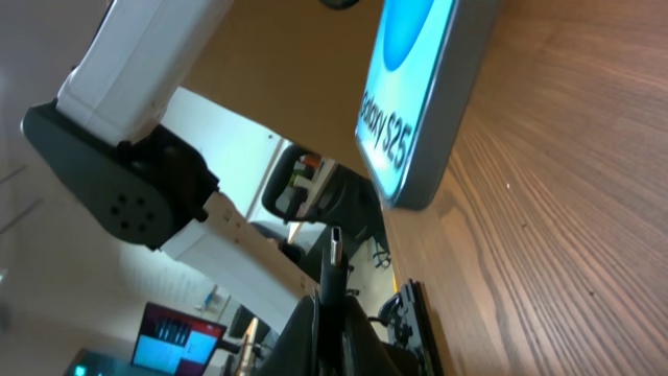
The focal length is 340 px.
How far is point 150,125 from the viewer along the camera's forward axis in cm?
26.3

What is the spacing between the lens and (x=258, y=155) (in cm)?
245.0

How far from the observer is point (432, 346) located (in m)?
0.430

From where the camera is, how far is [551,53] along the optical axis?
451 mm

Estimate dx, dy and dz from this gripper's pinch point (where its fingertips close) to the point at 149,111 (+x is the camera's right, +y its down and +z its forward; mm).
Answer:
(-132, -90, 151)

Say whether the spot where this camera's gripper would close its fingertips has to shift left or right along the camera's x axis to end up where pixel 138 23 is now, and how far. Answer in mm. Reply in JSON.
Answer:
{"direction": "left", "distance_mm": 123}

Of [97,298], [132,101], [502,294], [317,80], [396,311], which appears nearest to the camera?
[132,101]

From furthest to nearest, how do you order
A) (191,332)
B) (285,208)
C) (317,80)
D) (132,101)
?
(285,208), (191,332), (317,80), (132,101)

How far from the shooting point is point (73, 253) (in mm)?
2950

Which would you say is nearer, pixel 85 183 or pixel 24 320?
pixel 85 183

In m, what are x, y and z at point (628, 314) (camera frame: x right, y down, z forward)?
(0.226, 0.097, 0.254)

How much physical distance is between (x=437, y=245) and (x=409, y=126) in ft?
1.621

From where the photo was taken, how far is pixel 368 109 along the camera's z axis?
0.105m

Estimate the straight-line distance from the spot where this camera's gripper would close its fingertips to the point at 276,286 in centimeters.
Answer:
23.3

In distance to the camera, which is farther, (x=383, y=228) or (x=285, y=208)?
(x=285, y=208)

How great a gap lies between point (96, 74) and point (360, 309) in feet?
0.795

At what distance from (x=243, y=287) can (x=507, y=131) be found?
1.323 ft

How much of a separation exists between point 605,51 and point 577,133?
10.0cm

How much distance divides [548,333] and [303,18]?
2.118 feet

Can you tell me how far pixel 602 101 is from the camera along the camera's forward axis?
1.143 feet

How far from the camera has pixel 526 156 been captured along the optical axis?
42.0cm

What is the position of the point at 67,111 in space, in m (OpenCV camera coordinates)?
(-0.183, -0.053, 0.233)

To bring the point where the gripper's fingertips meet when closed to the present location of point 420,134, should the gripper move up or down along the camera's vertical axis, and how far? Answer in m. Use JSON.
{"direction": "up", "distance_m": 0.044}

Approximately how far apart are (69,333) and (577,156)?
14.099 ft

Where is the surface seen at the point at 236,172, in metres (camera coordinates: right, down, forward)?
(-0.692, -0.103, 2.490)

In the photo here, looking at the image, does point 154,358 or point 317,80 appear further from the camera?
point 154,358

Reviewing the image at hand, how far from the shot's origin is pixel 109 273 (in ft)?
9.998
